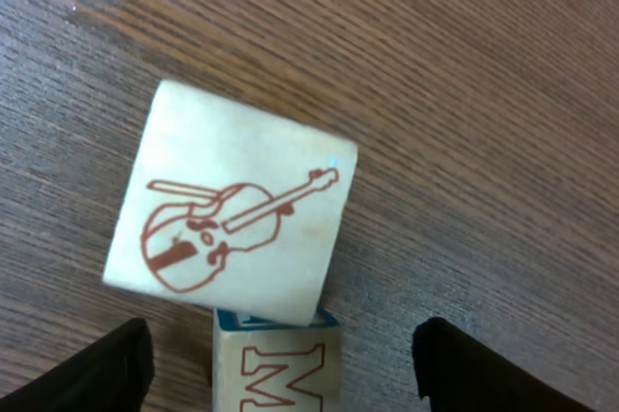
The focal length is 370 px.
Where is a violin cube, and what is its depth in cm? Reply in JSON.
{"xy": [228, 223], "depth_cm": 5.2}
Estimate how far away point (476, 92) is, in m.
0.131
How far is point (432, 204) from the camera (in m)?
0.128
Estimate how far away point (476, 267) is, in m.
0.133
